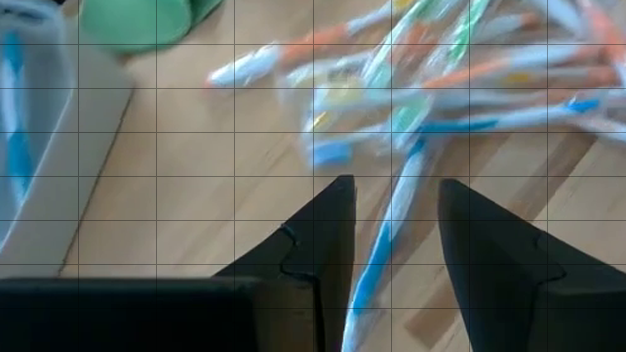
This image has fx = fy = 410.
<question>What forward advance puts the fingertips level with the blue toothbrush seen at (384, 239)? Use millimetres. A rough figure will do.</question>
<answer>123</answer>
